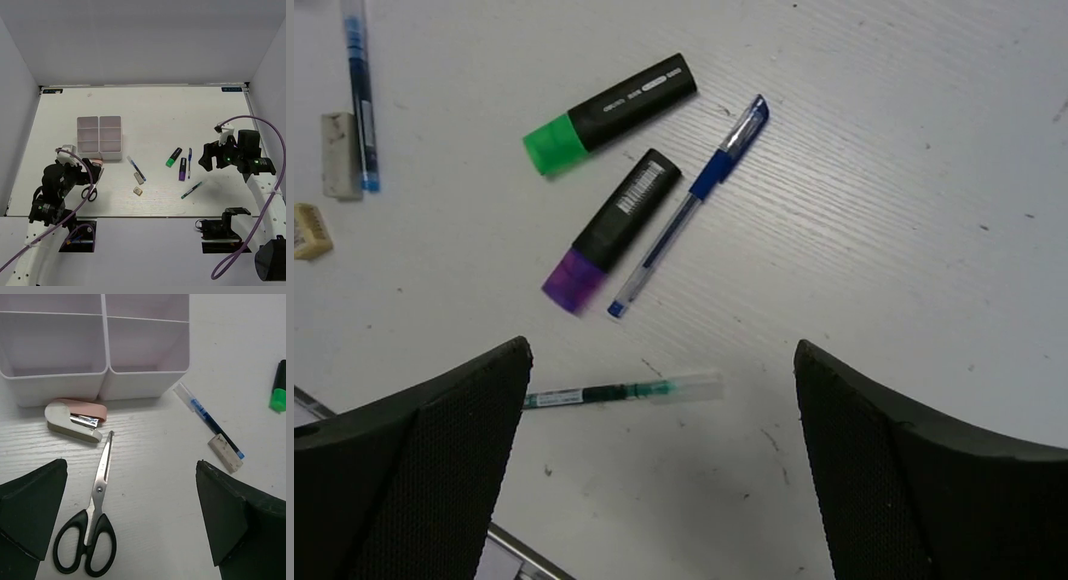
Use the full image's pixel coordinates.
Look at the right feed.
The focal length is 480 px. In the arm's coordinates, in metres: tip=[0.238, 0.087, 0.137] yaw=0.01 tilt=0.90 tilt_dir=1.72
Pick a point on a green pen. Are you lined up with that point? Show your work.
Green pen: at (621, 391)
Going straight down, the gripper lands at: (710, 326)
Error right in the picture: about -0.052 m
Error up in the picture: about -0.038 m
Picture right, in the arm's axes = (cos(yaw), sin(yaw)) = (cos(0.01), sin(0.01)) = (1.000, 0.010)
Picture up, in the arm's axes = (-sin(yaw), cos(yaw)) = (-0.010, 1.000)
Move = error right * picture right + error up * picture up = -0.052 * (1.000, 0.010) + (-0.038) * (-0.010, 1.000) = (-0.052, -0.039) m
New position = tip + move = (0.238, 0.087) + (-0.052, -0.039) = (0.186, 0.048) m
Distance to move = sqrt((-0.052)^2 + (-0.039)^2) = 0.065 m
Lined up (within 0.02 m)? 0.065 >= 0.02, so no
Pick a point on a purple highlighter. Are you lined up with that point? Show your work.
Purple highlighter: at (611, 227)
Going straight down, the gripper lands at: (710, 326)
Error right in the picture: about -0.054 m
Error up in the picture: about 0.057 m
Picture right, in the arm's axes = (cos(yaw), sin(yaw)) = (cos(0.01), sin(0.01)) = (1.000, 0.010)
Picture up, in the arm's axes = (-sin(yaw), cos(yaw)) = (-0.010, 1.000)
Move = error right * picture right + error up * picture up = -0.054 * (1.000, 0.010) + 0.057 * (-0.010, 1.000) = (-0.055, 0.056) m
New position = tip + move = (0.238, 0.087) + (-0.055, 0.056) = (0.183, 0.143) m
Distance to move = sqrt((-0.055)^2 + 0.056^2) = 0.078 m
Lined up (within 0.02 m)? 0.078 >= 0.02, so no
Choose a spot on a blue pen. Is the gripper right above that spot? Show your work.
Blue pen: at (688, 208)
Going straight down, the gripper lands at: (710, 326)
Error right in the picture: about -0.013 m
Error up in the picture: about 0.068 m
Picture right, in the arm's axes = (cos(yaw), sin(yaw)) = (cos(0.01), sin(0.01)) = (1.000, 0.010)
Picture up, in the arm's axes = (-sin(yaw), cos(yaw)) = (-0.010, 1.000)
Move = error right * picture right + error up * picture up = -0.013 * (1.000, 0.010) + 0.068 * (-0.010, 1.000) = (-0.014, 0.068) m
New position = tip + move = (0.238, 0.087) + (-0.014, 0.068) = (0.224, 0.155) m
Distance to move = sqrt((-0.014)^2 + 0.068^2) = 0.069 m
Lined up (within 0.02 m)? 0.069 >= 0.02, so no
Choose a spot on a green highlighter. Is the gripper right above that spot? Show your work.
Green highlighter: at (611, 112)
Going straight down, the gripper lands at: (710, 326)
Error right in the picture: about -0.055 m
Error up in the picture: about 0.121 m
Picture right, in the arm's axes = (cos(yaw), sin(yaw)) = (cos(0.01), sin(0.01)) = (1.000, 0.010)
Picture up, in the arm's axes = (-sin(yaw), cos(yaw)) = (-0.010, 1.000)
Move = error right * picture right + error up * picture up = -0.055 * (1.000, 0.010) + 0.121 * (-0.010, 1.000) = (-0.056, 0.120) m
New position = tip + move = (0.238, 0.087) + (-0.056, 0.120) = (0.182, 0.207) m
Distance to move = sqrt((-0.056)^2 + 0.120^2) = 0.132 m
Lined up (within 0.02 m)? 0.132 >= 0.02, so no
